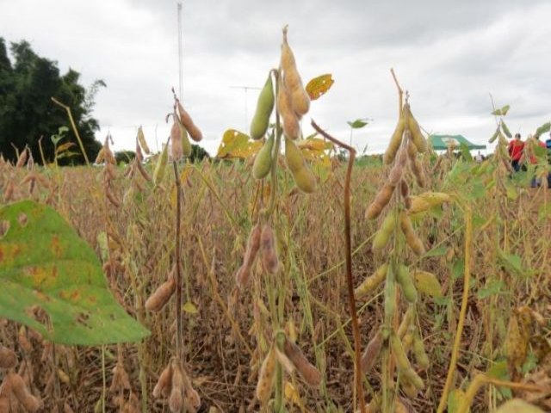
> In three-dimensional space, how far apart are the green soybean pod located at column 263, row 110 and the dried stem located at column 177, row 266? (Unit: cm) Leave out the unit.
12.4
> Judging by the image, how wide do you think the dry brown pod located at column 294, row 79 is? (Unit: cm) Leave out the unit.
1.0
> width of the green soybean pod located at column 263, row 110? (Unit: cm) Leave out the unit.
1.0
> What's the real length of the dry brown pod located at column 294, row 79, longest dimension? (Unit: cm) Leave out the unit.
5.6
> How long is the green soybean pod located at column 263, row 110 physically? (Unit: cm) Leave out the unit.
4.3
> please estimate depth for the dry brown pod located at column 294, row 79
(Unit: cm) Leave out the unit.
49.8
